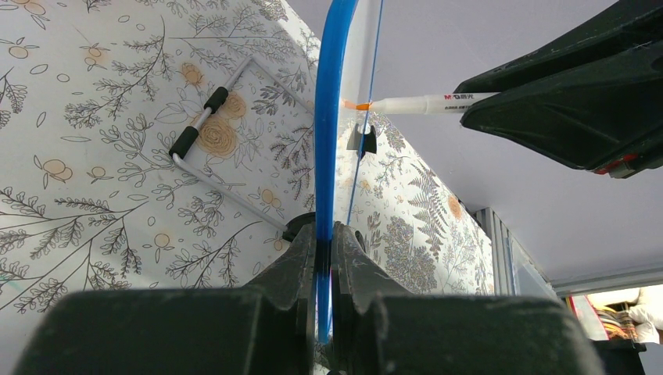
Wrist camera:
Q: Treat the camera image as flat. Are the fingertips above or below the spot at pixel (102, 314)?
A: Above
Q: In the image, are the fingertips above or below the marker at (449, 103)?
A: Below
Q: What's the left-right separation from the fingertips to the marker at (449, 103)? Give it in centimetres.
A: Right 6.1 cm
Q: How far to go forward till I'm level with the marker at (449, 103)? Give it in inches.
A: 2.4 in
